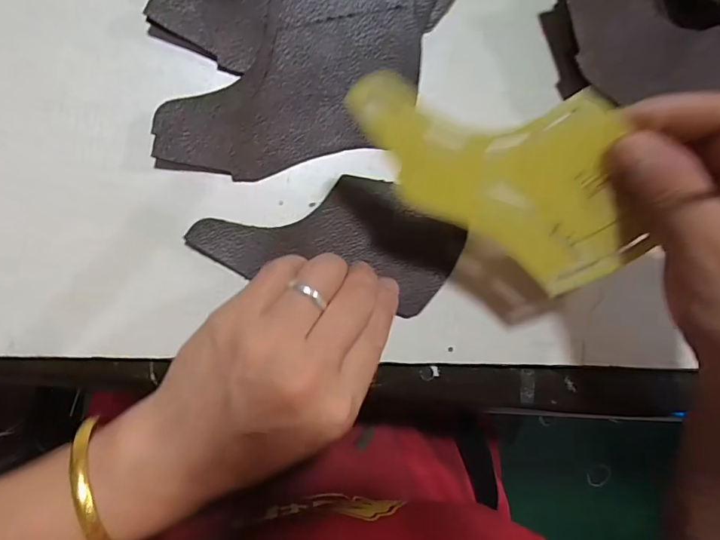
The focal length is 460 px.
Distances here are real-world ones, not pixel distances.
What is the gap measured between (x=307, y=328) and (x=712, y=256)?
0.16 meters

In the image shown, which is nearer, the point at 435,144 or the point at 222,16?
the point at 435,144

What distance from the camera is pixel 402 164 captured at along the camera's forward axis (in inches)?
8.08

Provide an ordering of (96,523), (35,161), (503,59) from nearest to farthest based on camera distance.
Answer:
1. (96,523)
2. (35,161)
3. (503,59)

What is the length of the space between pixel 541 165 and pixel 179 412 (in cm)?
18.8

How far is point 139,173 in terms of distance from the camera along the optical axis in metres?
0.24

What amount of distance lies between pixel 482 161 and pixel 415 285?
8.4 cm

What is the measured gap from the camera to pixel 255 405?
0.18m

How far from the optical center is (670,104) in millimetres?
194

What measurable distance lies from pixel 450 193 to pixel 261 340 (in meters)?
0.11

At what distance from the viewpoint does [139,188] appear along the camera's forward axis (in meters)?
0.24

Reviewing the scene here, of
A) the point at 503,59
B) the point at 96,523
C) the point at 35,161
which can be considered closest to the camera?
the point at 96,523

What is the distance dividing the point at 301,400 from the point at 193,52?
19.5cm

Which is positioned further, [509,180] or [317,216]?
[317,216]

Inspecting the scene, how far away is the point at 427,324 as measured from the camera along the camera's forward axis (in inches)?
10.52

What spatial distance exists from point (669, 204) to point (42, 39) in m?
0.31

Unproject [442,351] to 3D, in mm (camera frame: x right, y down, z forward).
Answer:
(46, 47, 270)

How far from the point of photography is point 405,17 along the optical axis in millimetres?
251

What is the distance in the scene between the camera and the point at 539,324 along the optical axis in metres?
0.28

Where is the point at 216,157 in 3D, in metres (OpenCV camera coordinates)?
(-0.078, -0.061, 0.243)

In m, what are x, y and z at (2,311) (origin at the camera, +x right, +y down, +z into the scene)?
(-0.191, 0.022, 0.229)

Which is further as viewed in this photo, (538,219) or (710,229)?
(538,219)

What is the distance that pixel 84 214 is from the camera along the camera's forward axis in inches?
9.43
